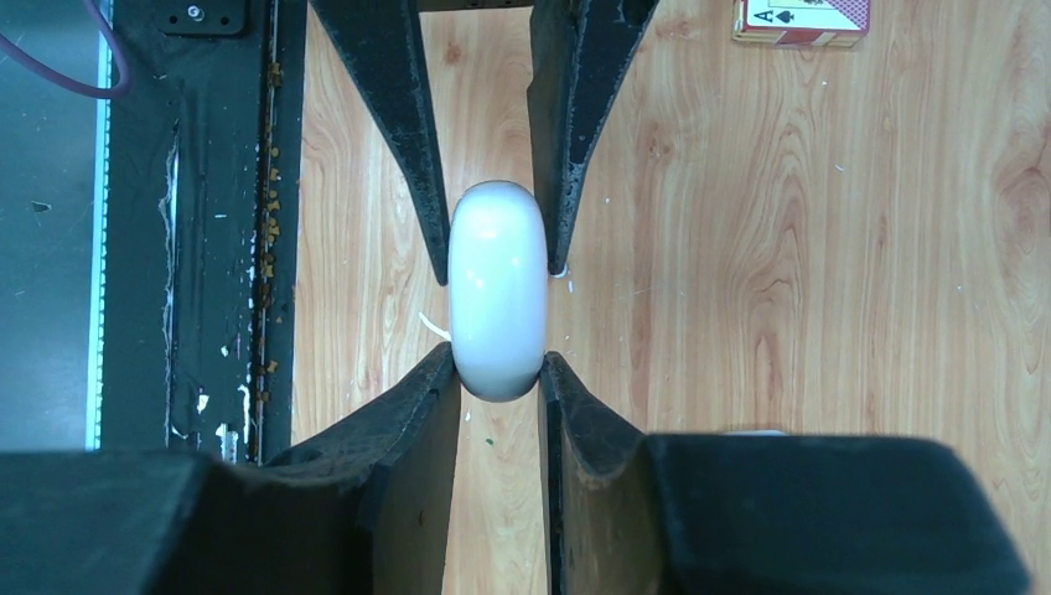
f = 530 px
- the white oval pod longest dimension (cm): 5
